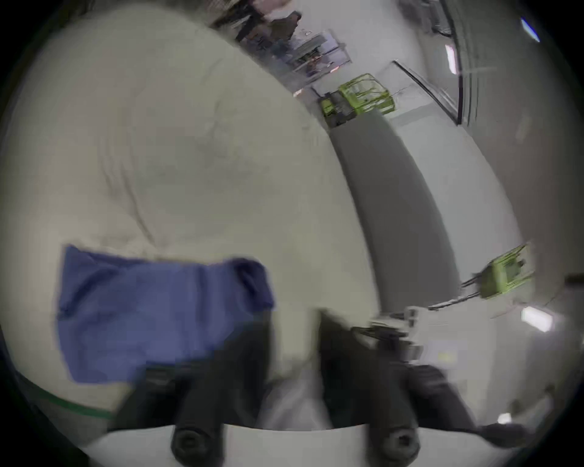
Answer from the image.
Q1. Checking: how far is pixel (363,94) from my camera right now? In metres, please.
A1. 4.222

Q2. Which is at less depth: pixel (357,118) or pixel (426,155)?
A2. pixel (357,118)

Q3. Pixel (363,319) and pixel (147,198): which one is nearer to the camera?
A3. pixel (147,198)

Q4. is pixel (382,280) nearer to camera compared to pixel (275,167)
Reply YES or NO.
A4. NO

Q5. Estimate, in the real 3D scene, the distance from pixel (275,167) to pixel (382,280). In metres, please.
A5. 0.827

Q6. What distance separates pixel (426,155) from pixel (147,198)? In metres, please.
A6. 7.733

